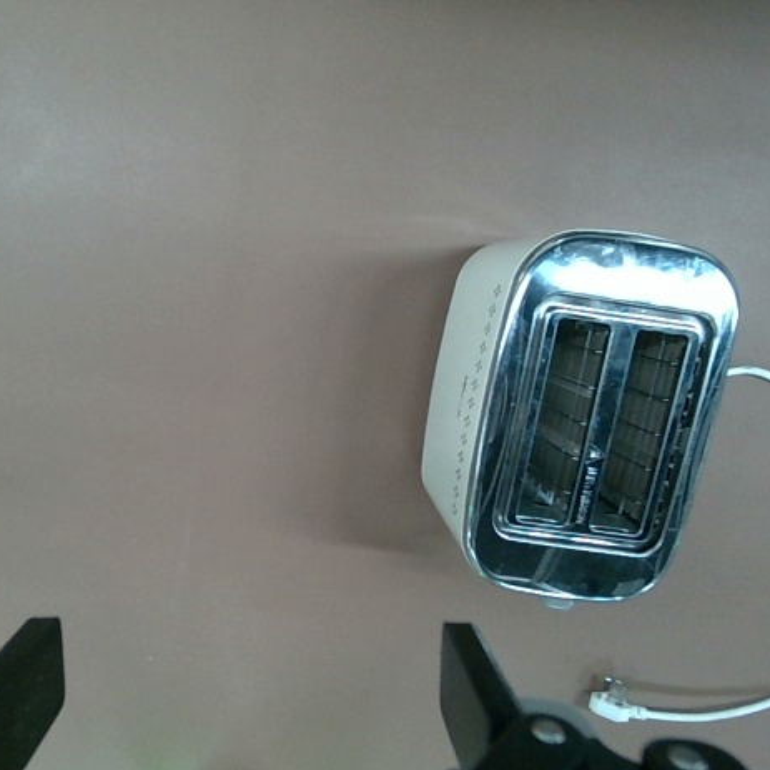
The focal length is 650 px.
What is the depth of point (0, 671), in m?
0.123
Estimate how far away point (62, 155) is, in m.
0.558
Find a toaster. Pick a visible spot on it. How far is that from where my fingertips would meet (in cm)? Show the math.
Where the fingertips would meet: at (257, 636), depth ≈ 16.4 cm
Toaster: at (586, 348), depth ≈ 43.8 cm
Forward = object depth - fingertip depth = 43.8 - 16.4 = 27.4 cm
Right of the fingertips ≈ 20.6 cm
Down from the fingertips ≈ -9.6 cm
Total distance = √(forward² + right² + down²) = √(27.4² + 20.6² + (-9.6)²) = 35.6 cm
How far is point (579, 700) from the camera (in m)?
0.664
